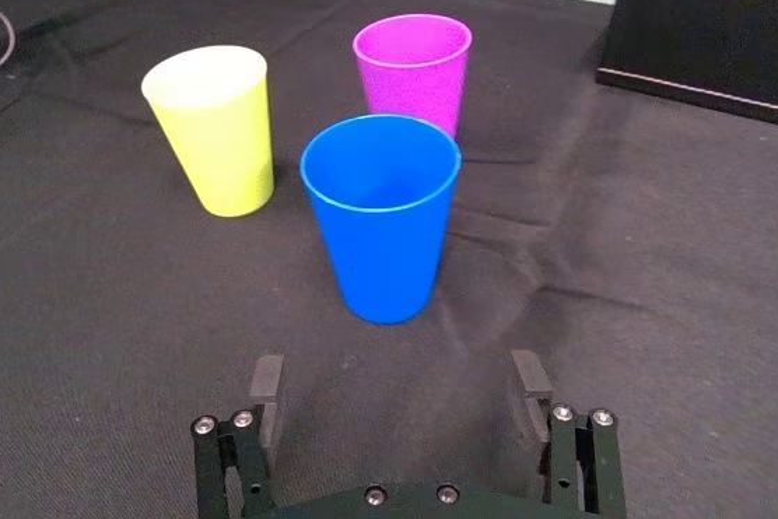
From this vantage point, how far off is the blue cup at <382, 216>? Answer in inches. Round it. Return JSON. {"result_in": 8}
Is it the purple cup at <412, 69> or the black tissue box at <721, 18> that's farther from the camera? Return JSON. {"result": "black tissue box"}
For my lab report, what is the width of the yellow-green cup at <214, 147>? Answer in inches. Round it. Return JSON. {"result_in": 2}
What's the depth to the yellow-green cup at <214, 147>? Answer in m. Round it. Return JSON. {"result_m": 0.28}
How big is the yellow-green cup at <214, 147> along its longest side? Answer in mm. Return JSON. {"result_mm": 95}
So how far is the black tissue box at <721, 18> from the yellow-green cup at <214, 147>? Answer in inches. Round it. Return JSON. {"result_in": 12}
